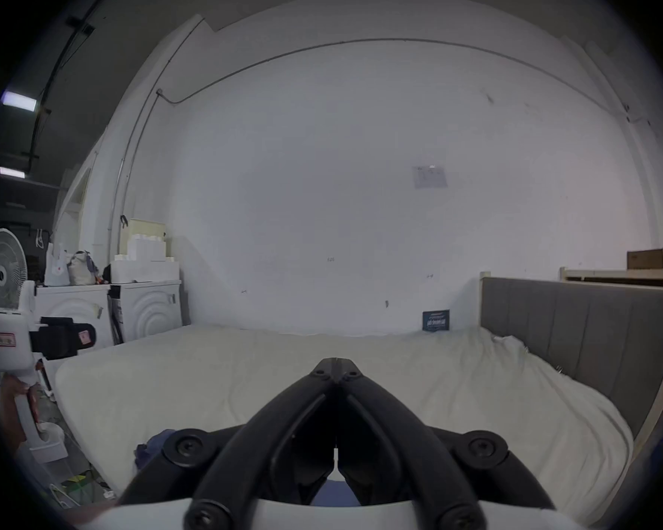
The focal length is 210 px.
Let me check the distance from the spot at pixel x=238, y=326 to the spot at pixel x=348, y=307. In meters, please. About 0.82 metres
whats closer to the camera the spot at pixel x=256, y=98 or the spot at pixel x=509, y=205 The spot at pixel x=509, y=205
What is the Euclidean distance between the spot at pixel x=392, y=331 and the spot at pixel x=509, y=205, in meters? About 1.20 metres
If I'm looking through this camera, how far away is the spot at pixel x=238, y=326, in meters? About 1.42 metres
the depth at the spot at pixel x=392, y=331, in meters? About 1.22 metres
